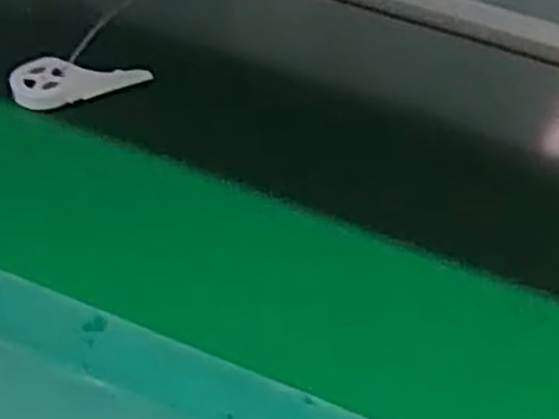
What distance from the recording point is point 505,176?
4.259 ft

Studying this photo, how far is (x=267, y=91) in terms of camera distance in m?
1.288

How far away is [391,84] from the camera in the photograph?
1250mm

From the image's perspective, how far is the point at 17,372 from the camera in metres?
0.418

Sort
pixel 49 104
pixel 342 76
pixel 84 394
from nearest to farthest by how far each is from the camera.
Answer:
pixel 84 394
pixel 49 104
pixel 342 76

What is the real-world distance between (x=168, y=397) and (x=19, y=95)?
0.269 meters

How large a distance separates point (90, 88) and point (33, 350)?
232 mm

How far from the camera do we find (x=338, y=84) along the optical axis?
1288 millimetres

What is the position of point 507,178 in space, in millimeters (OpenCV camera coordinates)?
(338, -46, 1297)

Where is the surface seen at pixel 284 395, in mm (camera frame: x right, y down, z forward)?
(3, 92, 424)

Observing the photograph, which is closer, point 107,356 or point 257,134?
point 107,356

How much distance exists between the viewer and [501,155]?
4.205ft

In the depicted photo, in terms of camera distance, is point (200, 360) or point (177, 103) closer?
point (200, 360)

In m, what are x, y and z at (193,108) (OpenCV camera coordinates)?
(-0.128, -0.150, 1.288)

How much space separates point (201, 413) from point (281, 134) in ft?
3.081

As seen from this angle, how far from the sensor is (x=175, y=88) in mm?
1277

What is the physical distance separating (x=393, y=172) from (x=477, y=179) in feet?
0.404

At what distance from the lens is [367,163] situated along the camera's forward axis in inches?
51.58

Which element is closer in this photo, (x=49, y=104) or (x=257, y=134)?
(x=49, y=104)

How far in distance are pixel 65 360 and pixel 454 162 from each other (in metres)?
0.951

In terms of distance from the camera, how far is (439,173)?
130.0cm

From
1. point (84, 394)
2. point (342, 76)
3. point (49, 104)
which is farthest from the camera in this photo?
point (342, 76)

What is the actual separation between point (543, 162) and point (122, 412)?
0.989 meters
